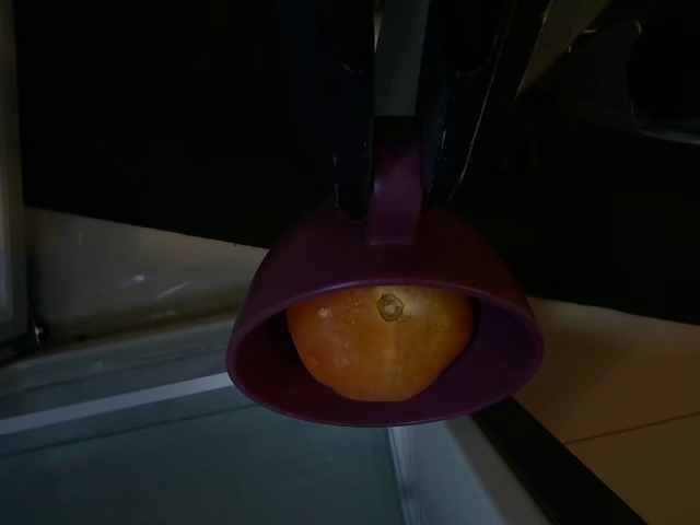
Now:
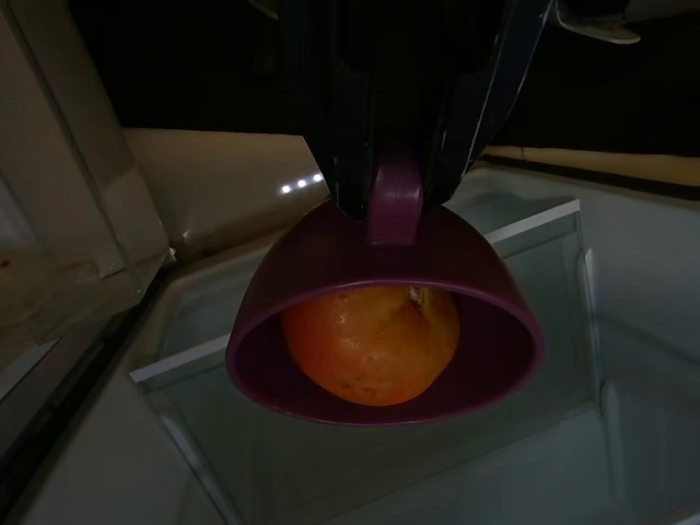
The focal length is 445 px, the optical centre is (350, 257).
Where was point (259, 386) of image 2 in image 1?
on the gripper
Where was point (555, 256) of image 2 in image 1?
out of view
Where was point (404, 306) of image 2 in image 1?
moved
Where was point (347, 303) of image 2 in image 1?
moved
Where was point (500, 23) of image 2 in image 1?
on the gripper
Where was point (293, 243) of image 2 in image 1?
on the gripper
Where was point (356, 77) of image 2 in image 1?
on the gripper
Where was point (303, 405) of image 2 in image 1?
on the gripper
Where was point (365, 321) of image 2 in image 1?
moved
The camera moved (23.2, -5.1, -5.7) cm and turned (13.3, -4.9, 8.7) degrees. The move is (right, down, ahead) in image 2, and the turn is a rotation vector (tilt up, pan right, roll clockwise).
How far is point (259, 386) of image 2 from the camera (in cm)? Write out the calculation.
Match in image 1: it moves with the camera, so can't triangulate
Estimated depth ≈ 11.8 cm
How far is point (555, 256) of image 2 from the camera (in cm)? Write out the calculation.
Match in image 1: out of view, so can't triangulate
Estimated depth ≈ 43.7 cm
